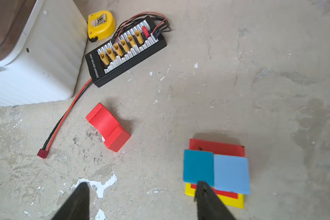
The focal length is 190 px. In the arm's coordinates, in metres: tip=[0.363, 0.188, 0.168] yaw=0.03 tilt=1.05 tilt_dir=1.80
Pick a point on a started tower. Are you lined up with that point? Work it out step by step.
Started tower: pixel (216, 174)
Where the gripper would land, going straight down: (185, 202)
Gap right in the image: about 0.039 m
Gap up in the image: about 0.021 m
Image right, in the arm's axes = (cos(yaw), sin(yaw)) = (cos(0.03), sin(0.03)) = (1.000, 0.030)
Image up, in the arm's axes = (-sin(yaw), cos(yaw)) = (-0.030, 1.000)
Move = gap right * image right + gap up * image up = 0.039 * (1.000, 0.030) + 0.021 * (-0.030, 1.000) = (0.038, 0.022) m
Target = tip + move = (0.363, 0.188) + (0.038, 0.022) = (0.401, 0.210) m
Length of the move = sqrt(0.038^2 + 0.022^2) = 0.044 m
Lined up (within 0.02 m)? 0.044 >= 0.02, so no
